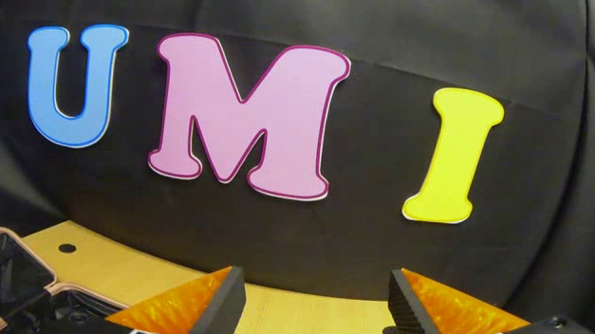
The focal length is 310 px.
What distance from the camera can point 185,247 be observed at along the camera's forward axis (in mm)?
666

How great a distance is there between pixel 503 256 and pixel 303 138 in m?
0.591

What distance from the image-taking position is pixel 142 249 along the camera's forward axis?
72.0 centimetres

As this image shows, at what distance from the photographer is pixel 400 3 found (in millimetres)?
470

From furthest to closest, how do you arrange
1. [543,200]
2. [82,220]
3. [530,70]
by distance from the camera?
[82,220] → [543,200] → [530,70]

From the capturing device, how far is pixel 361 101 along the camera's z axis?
514 millimetres

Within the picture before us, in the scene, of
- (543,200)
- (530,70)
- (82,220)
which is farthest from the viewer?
(82,220)

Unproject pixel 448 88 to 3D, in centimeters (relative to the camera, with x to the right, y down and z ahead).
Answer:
(28.1, -16.1, 49.9)

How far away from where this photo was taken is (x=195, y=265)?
2.293 ft

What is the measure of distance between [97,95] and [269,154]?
0.391 metres

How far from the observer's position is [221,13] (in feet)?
1.584

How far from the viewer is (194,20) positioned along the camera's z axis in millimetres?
486

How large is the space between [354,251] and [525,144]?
457mm

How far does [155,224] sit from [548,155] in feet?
3.057

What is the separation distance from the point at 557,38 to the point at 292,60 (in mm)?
643

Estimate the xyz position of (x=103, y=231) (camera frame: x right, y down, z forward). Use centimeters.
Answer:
(-55.3, 22.5, 72.6)

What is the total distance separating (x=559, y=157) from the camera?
52.9 centimetres

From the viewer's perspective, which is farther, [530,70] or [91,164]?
[91,164]

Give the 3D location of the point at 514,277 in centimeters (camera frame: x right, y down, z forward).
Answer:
(57.1, 36.2, 61.7)

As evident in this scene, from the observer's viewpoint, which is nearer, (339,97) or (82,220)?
(339,97)

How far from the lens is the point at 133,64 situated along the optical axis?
19.97 inches

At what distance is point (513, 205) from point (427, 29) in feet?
1.566
